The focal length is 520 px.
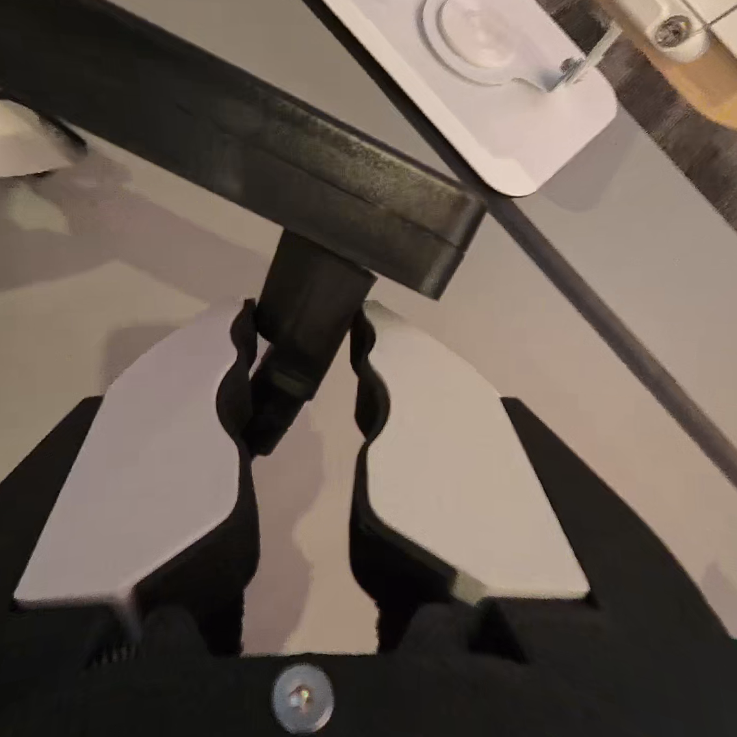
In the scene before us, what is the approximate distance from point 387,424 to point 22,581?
56 mm

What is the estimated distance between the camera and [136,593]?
0.063m

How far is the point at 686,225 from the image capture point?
1.385 ft

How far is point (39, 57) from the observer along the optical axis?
0.087m

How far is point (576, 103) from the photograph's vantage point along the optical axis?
40.5 centimetres

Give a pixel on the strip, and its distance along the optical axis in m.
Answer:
(195,119), 0.094 m

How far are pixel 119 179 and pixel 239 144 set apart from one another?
20.3cm

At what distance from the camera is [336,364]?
28.5cm

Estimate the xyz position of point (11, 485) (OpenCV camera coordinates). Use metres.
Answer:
(-0.053, 0.017, 0.073)

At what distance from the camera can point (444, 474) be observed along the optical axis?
8.2 centimetres

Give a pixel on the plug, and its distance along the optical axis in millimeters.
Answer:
[312, 288], 120 millimeters

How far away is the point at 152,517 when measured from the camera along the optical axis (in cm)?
7.1

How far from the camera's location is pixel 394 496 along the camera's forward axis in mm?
78

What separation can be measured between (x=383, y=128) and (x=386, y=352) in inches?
10.81

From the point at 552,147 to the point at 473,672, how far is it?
0.398 meters

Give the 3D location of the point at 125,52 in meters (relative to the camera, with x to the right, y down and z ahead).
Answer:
(-0.045, -0.059, 0.088)
